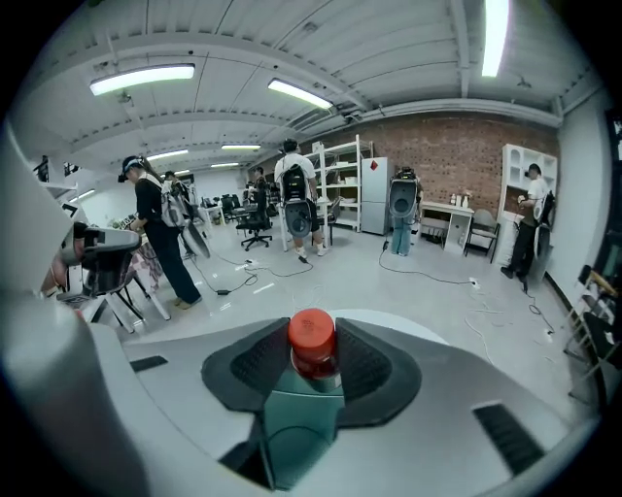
> I'm trying to tell which is farther from the camera, pixel (x=432, y=155) or pixel (x=324, y=184).
pixel (x=324, y=184)
> I need to know which of pixel (x=235, y=279) and pixel (x=431, y=213) is farther from the camera.
pixel (x=431, y=213)
> In terms of depth, which comes first from the camera: pixel (x=412, y=141) or pixel (x=330, y=127)?
pixel (x=412, y=141)
> distance from camera to pixel (x=437, y=227)?
2.26m
